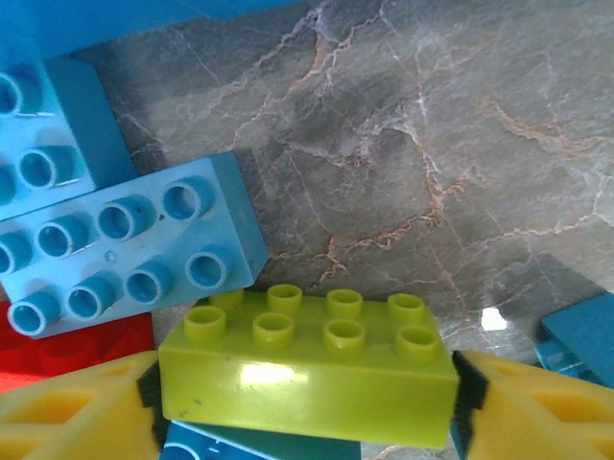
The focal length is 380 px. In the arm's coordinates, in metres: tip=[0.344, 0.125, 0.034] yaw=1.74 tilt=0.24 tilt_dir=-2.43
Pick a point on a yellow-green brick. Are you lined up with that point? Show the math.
Yellow-green brick: at (343, 366)
Where the gripper would land: (312, 367)
Error right in the picture ≈ 0.009 m
Error up in the picture ≈ 0.011 m
Picture right, in the arm's axes = (cos(yaw), sin(yaw)) = (cos(1.74), sin(1.74)) = (-0.168, 0.986)
Picture up, in the arm's axes = (-sin(yaw), cos(yaw)) = (-0.986, -0.168)
Move = error right × picture right + error up × picture up = 0.009 × (-0.168, 0.986) + 0.011 × (-0.986, -0.168) = (-0.012, 0.007) m
Target = tip + move = (0.344, 0.125) + (-0.012, 0.007) = (0.332, 0.132) m
Length of the move = √((-0.012)² + 0.007²) = 0.014 m
Lined up (within 0.02 m)? 0.014 < 0.02, so yes
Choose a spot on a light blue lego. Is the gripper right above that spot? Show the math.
Light blue lego: at (193, 441)
Where the gripper would land: (312, 367)
Error right in the picture ≈ -0.031 m
Error up in the picture ≈ -0.022 m
Picture right, in the arm's axes = (cos(yaw), sin(yaw)) = (cos(1.74), sin(1.74)) = (-0.168, 0.986)
Picture up, in the arm's axes = (-sin(yaw), cos(yaw)) = (-0.986, -0.168)
Move = error right × picture right + error up × picture up = -0.031 × (-0.168, 0.986) + (-0.022) × (-0.986, -0.168) = (0.027, -0.027) m
Target = tip + move = (0.344, 0.125) + (0.027, -0.027) = (0.371, 0.098) m
Length of the move = √(0.027² + (-0.027)²) = 0.038 m
Lined up (within 0.02 m)? 0.038 ≥ 0.02, so no
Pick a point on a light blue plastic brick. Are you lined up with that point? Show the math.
Light blue plastic brick: at (169, 237)
Where the gripper would land: (312, 367)
Error right in the picture ≈ -0.033 m
Error up in the picture ≈ 0.033 m
Picture right, in the arm's axes = (cos(yaw), sin(yaw)) = (cos(1.74), sin(1.74)) = (-0.168, 0.986)
Picture up, in the arm's axes = (-sin(yaw), cos(yaw)) = (-0.986, -0.168)
Move = error right × picture right + error up × picture up = -0.033 × (-0.168, 0.986) + 0.033 × (-0.986, -0.168) = (-0.027, -0.038) m
Target = tip + move = (0.344, 0.125) + (-0.027, -0.038) = (0.317, 0.087) m
Length of the move = √((-0.027)² + (-0.038)²) = 0.047 m
Lined up (within 0.02 m)? 0.047 ≥ 0.02, so no
